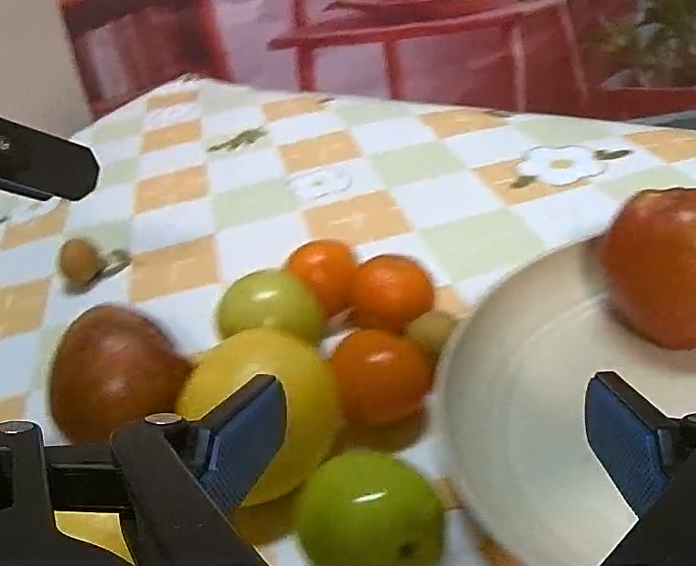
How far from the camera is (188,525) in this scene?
0.071 metres

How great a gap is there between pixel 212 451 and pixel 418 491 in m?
0.103

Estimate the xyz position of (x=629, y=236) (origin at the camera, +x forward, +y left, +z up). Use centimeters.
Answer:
(24.5, -10.8, 1.7)

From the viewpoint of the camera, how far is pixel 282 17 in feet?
2.893

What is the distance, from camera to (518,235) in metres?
0.350

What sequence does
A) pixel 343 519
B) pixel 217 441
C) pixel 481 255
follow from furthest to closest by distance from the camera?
pixel 481 255
pixel 343 519
pixel 217 441

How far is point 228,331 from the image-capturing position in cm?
27.2

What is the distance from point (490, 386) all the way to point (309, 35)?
76.8cm

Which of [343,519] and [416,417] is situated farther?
[416,417]

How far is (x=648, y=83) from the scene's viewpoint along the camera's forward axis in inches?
40.16

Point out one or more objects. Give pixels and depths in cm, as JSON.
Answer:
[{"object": "dark red apple", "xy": [114, 368], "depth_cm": 23.6}, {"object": "yellow fruit", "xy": [308, 409], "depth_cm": 22.2}]

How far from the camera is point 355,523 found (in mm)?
184

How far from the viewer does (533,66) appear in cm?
97.7

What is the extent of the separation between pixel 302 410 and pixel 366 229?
0.180 m

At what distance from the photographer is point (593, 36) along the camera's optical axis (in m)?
0.965

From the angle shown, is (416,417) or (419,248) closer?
(416,417)

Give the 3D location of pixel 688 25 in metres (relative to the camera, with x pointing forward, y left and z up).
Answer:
(0.969, -0.561, 0.426)

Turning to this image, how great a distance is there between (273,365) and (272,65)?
77.4cm
